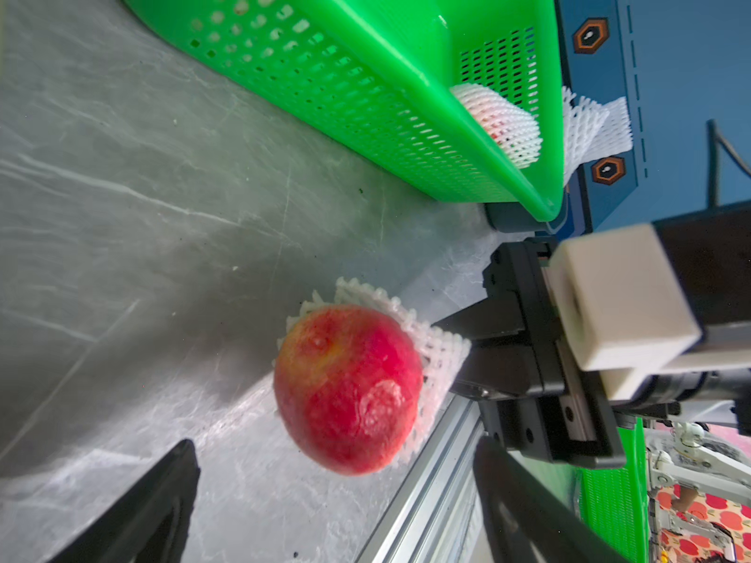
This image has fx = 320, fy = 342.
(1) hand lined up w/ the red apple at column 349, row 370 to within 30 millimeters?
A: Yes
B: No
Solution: A
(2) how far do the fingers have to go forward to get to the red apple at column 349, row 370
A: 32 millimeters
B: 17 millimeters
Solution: B
